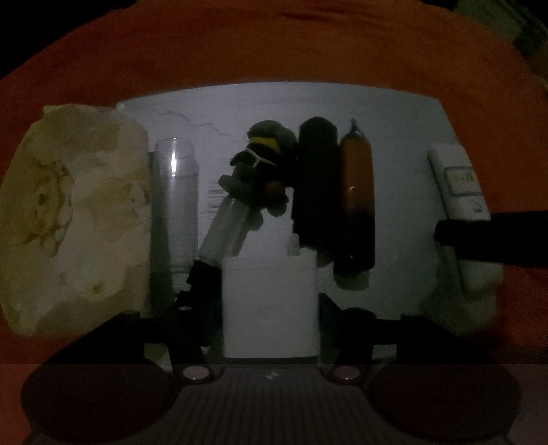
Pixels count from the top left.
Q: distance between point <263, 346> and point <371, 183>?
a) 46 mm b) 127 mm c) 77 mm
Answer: b) 127 mm
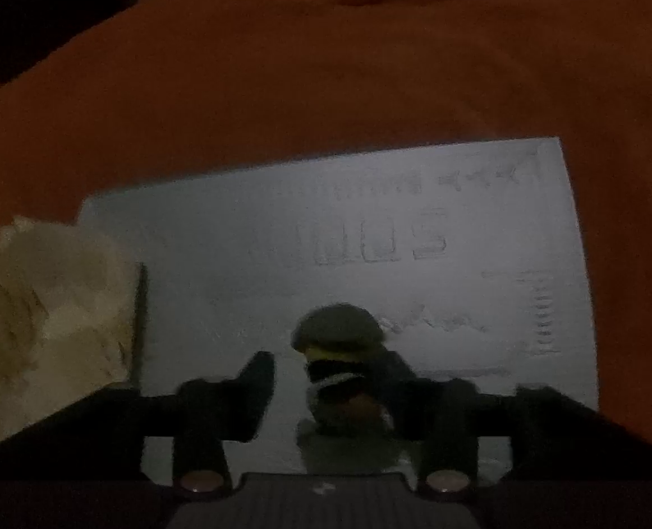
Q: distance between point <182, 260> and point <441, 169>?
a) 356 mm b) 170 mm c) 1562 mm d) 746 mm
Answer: b) 170 mm
